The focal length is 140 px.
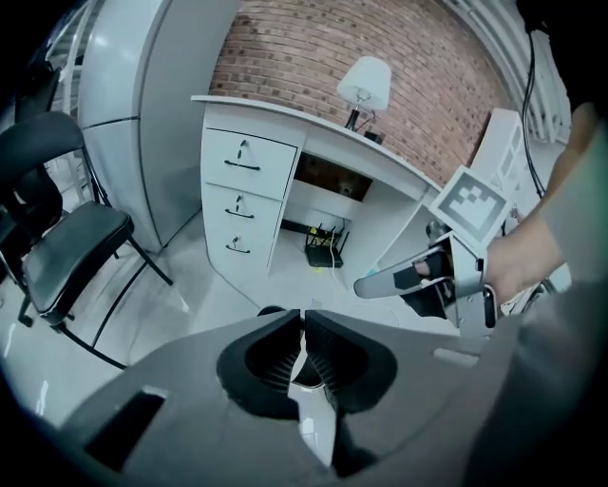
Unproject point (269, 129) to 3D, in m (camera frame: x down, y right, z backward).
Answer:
(-0.323, -0.100, -0.350)

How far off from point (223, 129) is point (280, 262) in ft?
2.423

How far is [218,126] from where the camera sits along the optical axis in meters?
0.329

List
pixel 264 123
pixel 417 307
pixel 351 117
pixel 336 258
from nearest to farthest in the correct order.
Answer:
1. pixel 417 307
2. pixel 264 123
3. pixel 351 117
4. pixel 336 258

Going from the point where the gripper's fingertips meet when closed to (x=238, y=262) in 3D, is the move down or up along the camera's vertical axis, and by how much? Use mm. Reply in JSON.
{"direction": "down", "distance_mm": 54}

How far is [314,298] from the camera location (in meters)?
0.772

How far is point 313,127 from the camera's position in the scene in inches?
13.77

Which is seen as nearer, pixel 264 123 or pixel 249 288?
pixel 264 123

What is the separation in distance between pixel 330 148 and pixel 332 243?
0.804m

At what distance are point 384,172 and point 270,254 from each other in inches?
22.90

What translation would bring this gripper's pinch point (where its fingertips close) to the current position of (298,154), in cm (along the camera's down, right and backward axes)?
(-31.9, -2.3, -29.1)

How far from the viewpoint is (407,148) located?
2.689ft

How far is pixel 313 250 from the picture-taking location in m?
1.020

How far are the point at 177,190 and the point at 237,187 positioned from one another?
55.5 cm

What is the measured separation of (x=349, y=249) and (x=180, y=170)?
3.905ft

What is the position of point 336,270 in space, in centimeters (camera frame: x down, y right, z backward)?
(20.9, 23.4, -98.9)

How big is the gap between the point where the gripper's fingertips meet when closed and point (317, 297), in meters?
0.728

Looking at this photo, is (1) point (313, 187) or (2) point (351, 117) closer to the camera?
(2) point (351, 117)

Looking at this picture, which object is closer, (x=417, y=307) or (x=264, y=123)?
(x=417, y=307)

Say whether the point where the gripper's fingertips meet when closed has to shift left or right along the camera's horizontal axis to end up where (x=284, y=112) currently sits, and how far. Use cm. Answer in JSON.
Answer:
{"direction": "left", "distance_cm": 5.7}

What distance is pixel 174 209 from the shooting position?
66.7 centimetres

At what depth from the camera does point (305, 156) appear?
0.891 metres

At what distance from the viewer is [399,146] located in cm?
81.2

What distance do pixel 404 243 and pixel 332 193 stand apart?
0.605 metres

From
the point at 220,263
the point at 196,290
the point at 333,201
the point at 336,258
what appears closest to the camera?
the point at 196,290

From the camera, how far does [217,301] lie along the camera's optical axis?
23.08 inches

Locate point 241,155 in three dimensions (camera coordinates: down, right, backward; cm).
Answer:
(-26.4, -19.0, -38.3)
